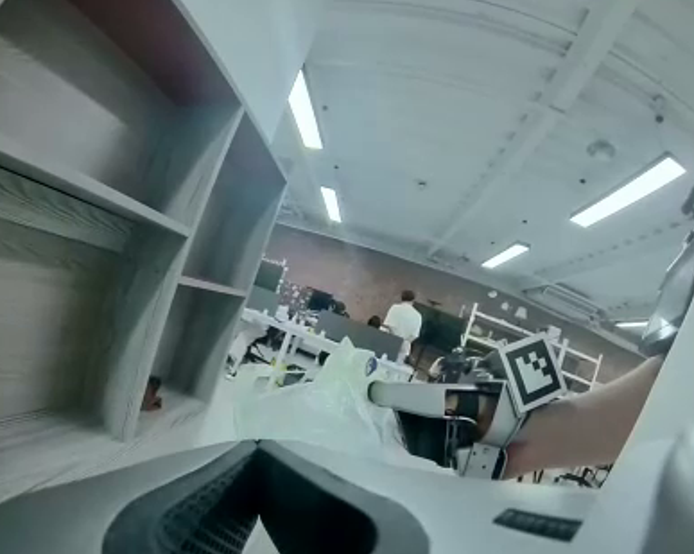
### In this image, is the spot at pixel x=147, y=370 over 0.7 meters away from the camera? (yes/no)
no

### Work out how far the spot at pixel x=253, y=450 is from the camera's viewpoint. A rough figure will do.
9 centimeters

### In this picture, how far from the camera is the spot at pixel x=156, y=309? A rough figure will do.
30 centimeters

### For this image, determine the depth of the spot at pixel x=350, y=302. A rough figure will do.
519 centimeters

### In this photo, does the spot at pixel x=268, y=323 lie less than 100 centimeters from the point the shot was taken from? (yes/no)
no

